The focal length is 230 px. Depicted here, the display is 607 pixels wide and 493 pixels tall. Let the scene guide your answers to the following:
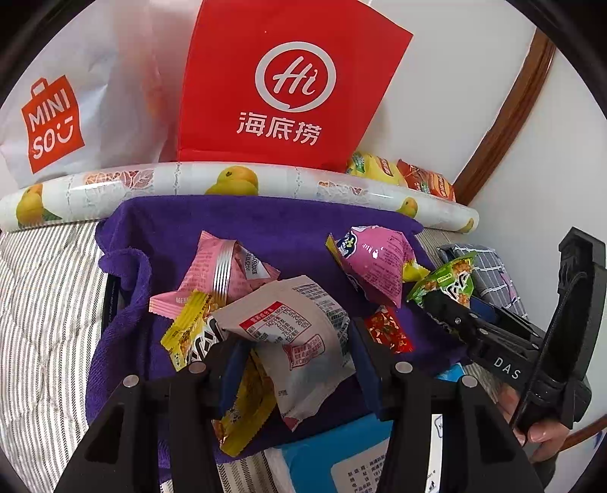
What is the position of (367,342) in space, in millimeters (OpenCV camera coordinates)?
(28, 33, 91)

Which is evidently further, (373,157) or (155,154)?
(373,157)

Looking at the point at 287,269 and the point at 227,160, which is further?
the point at 227,160

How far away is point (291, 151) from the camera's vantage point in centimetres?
25.9

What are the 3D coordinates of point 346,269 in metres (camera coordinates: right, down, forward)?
(0.044, 0.006, 0.215)

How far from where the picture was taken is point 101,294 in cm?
14.4

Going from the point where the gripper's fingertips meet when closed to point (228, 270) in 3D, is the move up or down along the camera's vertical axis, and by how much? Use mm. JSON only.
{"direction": "up", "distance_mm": 30}

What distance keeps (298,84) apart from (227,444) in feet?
0.973

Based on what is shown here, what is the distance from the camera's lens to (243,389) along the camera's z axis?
0.338 feet

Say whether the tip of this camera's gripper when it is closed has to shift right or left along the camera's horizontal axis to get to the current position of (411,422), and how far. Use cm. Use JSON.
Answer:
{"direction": "right", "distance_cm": 3.1}

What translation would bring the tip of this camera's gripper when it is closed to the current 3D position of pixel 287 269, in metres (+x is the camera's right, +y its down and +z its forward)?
(-0.011, -0.029, 0.091)

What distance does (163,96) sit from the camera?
18.7 centimetres

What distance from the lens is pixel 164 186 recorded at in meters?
0.180

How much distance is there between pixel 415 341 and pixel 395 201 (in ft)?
0.619

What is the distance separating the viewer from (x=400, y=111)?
1.143 ft

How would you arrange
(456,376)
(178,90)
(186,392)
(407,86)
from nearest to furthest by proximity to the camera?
(186,392)
(456,376)
(178,90)
(407,86)

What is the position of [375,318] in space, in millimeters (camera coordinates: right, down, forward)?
(66, 48, 193)

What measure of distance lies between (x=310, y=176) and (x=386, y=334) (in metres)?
0.177

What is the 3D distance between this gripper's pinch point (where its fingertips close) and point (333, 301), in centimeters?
2.6

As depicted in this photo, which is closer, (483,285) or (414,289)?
(414,289)

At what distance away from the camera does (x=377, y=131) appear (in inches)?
14.99

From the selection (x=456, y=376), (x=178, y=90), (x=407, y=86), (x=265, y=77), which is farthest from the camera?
(x=407, y=86)

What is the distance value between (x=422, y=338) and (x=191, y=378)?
230 mm

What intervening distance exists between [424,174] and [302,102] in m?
0.347

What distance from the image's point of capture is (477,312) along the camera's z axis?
17.5cm

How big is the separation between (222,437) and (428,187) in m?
0.534

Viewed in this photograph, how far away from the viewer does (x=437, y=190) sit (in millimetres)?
444
